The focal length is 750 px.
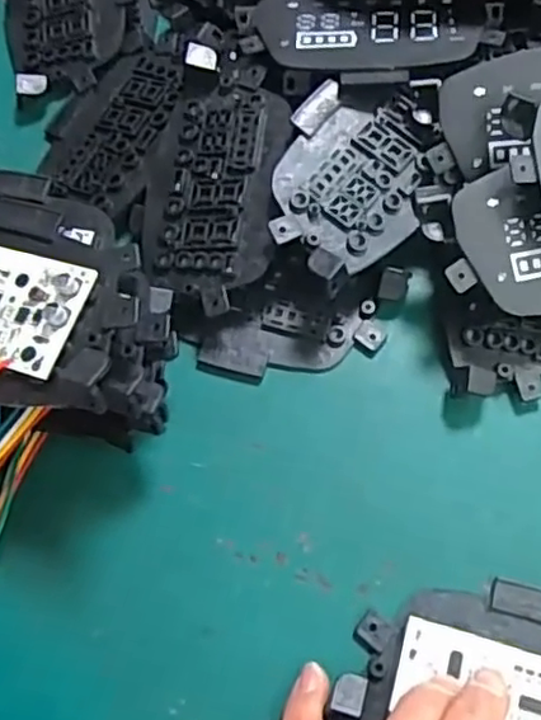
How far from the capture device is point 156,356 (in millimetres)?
290

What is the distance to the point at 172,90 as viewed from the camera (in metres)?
0.343

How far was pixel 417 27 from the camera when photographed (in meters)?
0.316

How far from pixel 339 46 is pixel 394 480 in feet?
0.611

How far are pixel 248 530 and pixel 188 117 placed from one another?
6.99 inches

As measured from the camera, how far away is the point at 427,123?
30.6 cm

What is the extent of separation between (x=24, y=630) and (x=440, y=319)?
19.7cm

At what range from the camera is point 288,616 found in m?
0.283

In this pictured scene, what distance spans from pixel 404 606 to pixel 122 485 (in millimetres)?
116

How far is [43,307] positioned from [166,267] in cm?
7.3

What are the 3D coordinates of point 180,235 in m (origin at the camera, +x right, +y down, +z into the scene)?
(-0.037, -0.053, 0.314)

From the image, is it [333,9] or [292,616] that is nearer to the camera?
[292,616]

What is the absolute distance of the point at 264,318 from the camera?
1.047ft

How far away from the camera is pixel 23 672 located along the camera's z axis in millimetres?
289

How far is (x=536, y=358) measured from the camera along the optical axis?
0.981 ft

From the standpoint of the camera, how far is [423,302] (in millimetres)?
318

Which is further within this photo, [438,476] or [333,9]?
[333,9]

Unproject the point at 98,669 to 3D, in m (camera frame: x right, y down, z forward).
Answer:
(-0.060, 0.109, 0.287)

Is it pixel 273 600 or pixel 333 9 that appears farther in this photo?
pixel 333 9

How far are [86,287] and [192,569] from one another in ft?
0.375

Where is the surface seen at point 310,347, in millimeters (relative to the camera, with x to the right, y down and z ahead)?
(17, -6, 315)
